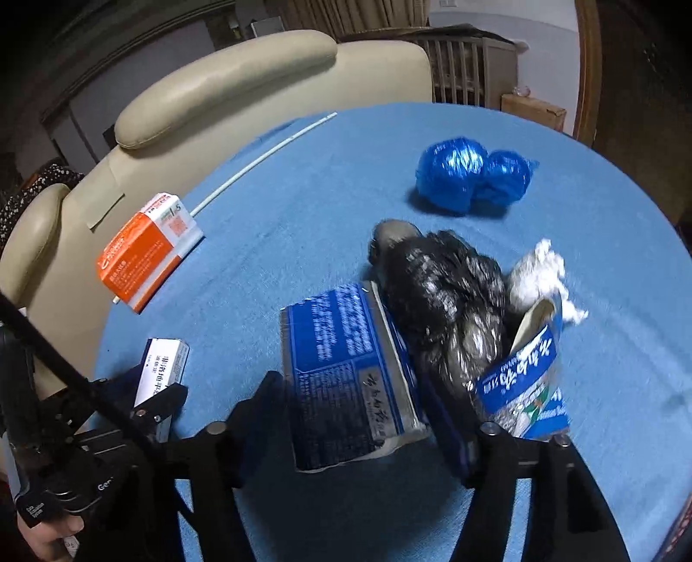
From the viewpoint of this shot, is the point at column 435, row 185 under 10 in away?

yes

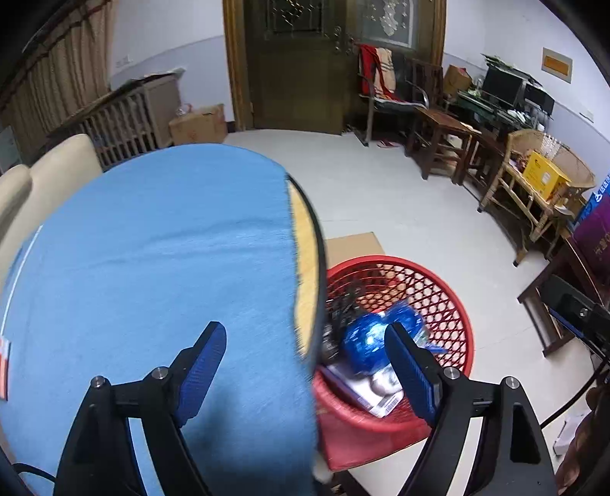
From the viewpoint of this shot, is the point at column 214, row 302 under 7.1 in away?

no

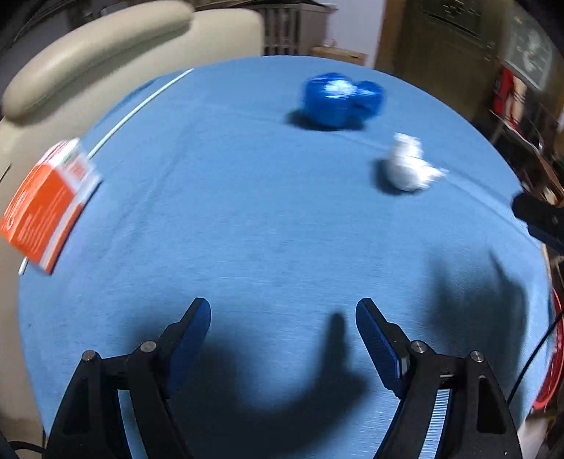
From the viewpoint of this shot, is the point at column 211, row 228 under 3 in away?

no

